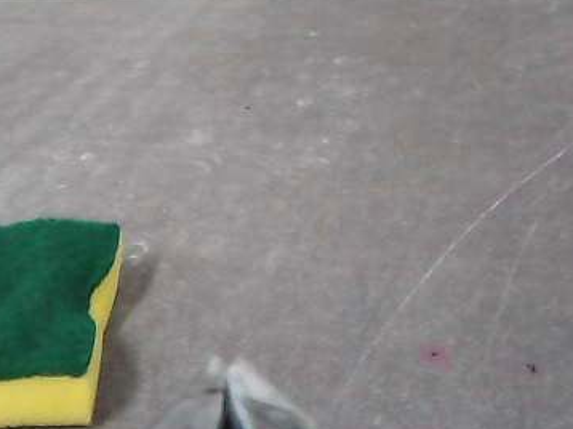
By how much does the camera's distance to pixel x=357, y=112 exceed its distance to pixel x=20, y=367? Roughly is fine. Approximately 250 millimetres
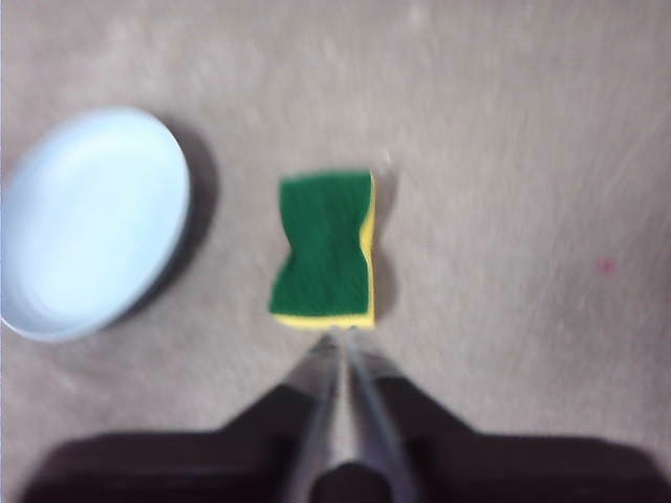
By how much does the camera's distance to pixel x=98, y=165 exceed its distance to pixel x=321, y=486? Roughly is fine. Approximately 329 millimetres
